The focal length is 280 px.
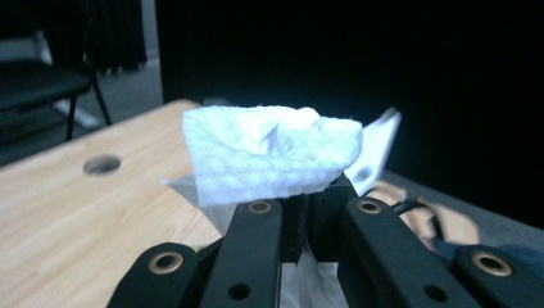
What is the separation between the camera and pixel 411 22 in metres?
0.679

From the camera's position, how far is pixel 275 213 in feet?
0.235

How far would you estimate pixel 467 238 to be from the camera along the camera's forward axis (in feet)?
1.231

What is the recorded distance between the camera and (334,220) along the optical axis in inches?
3.11

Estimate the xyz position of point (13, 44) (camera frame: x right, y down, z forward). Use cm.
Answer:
(-129.8, -55.3, 139.1)

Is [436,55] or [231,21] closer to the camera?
[436,55]

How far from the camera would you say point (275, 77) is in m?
1.003

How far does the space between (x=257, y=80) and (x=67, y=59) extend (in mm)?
1281

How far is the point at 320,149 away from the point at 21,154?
1.614 meters

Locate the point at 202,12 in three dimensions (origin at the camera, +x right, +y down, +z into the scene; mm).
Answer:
(-273, -554, 1079)

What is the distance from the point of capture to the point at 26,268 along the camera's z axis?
0.889ft

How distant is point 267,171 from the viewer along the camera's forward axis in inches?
3.12

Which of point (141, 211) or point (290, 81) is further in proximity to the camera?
point (290, 81)

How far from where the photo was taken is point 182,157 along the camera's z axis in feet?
1.480

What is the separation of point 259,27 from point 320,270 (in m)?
0.998

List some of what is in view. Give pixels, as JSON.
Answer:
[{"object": "wipe", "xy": [272, 157]}]

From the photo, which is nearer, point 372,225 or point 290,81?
point 372,225

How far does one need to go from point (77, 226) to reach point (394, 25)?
77.8 centimetres
